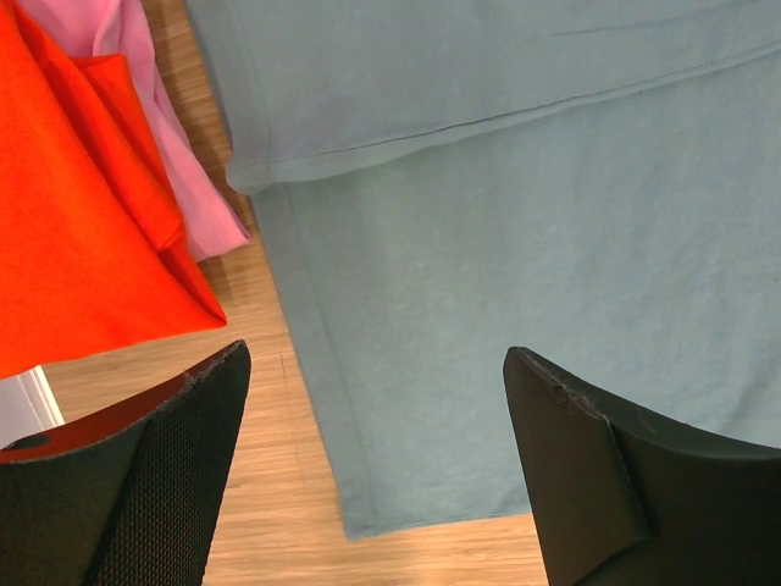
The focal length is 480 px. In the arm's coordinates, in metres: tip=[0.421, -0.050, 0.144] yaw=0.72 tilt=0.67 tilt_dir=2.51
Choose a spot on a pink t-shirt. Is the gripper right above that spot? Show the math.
Pink t-shirt: at (88, 27)
Spot straight below the gripper: (422, 278)
Error right in the picture ≈ -0.145 m
Error up in the picture ≈ 0.121 m
Picture right, in the arm's axes = (cos(yaw), sin(yaw)) = (cos(0.72), sin(0.72)) = (0.752, 0.659)
Picture up, in the arm's axes = (-sin(yaw), cos(yaw)) = (-0.659, 0.752)
Move = error right * picture right + error up * picture up = -0.145 * (0.752, 0.659) + 0.121 * (-0.659, 0.752) = (-0.189, -0.005) m
Goal = tip + move = (0.421, -0.050) + (-0.189, -0.005) = (0.232, -0.055) m
Distance to move = sqrt((-0.189)^2 + (-0.005)^2) = 0.189 m
Lined up (within 0.02 m)? 0.189 >= 0.02, so no
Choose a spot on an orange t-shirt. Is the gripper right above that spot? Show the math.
Orange t-shirt: at (99, 274)
Spot straight below the gripper: (422, 278)
Error right in the picture ≈ -0.144 m
Error up in the picture ≈ 0.012 m
Picture right, in the arm's axes = (cos(yaw), sin(yaw)) = (cos(0.72), sin(0.72)) = (0.752, 0.659)
Picture up, in the arm's axes = (-sin(yaw), cos(yaw)) = (-0.659, 0.752)
Move = error right * picture right + error up * picture up = -0.144 * (0.752, 0.659) + 0.012 * (-0.659, 0.752) = (-0.116, -0.086) m
Goal = tip + move = (0.421, -0.050) + (-0.116, -0.086) = (0.305, -0.136) m
Distance to move = sqrt((-0.116)^2 + (-0.086)^2) = 0.144 m
Lined up (within 0.02 m)? 0.144 >= 0.02, so no
